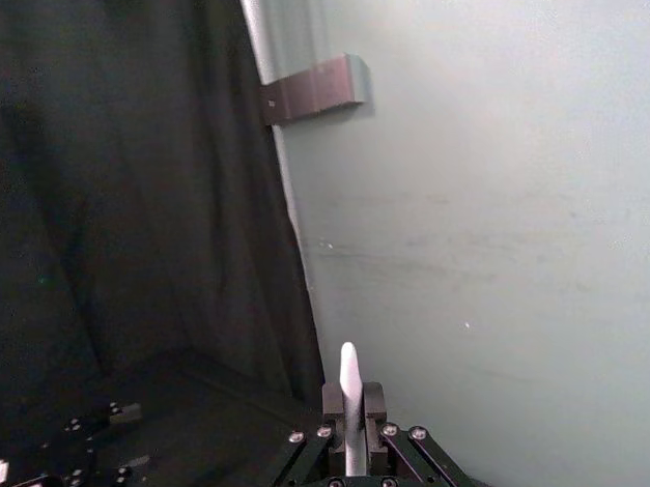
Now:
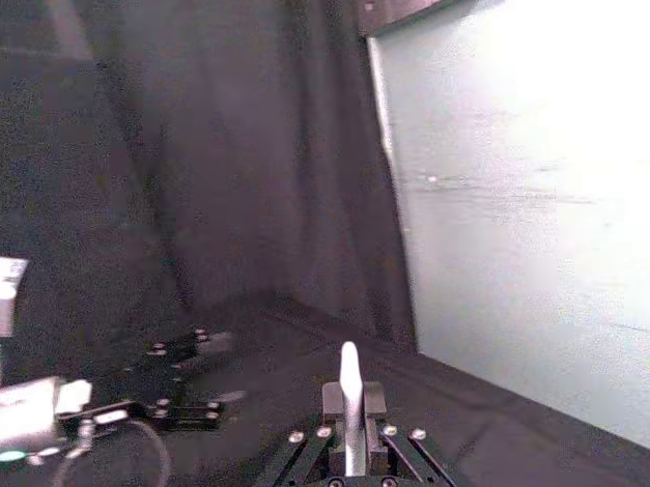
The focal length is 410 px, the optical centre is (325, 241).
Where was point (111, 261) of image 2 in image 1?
[25, 331]
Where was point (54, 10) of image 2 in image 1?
out of view
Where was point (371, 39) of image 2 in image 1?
[276, 128]
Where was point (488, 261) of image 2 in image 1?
[378, 317]
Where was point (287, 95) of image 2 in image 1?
[202, 173]
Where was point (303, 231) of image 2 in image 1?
[217, 292]
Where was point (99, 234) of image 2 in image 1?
[12, 306]
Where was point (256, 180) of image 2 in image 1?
[173, 248]
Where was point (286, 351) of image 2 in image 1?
[196, 410]
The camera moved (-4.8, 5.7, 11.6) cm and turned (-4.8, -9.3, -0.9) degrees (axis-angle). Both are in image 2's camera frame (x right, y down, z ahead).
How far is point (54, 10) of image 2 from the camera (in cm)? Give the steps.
Same point in image 1: out of view, so can't triangulate
Depth ≈ 62.2 cm
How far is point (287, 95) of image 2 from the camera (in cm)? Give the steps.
Same point in image 1: (202, 173)
Lens distortion: small
Corrected for the turn = (202, 173) rotated by (4.8, 9.3, 0.9) degrees = (272, 139)
Parallax in y = 139 - 95 = 44 px
Pixels from centre = 139 - 241 = -102 px
Depth = (focal length * move down - pixels from centre * move ahead) / parallax = (410 * 5.7 - (-102) * 11.6) / 44 = (2337 - (-1183.2)) / 44 = 3520.2 / 44 = 80.0 cm
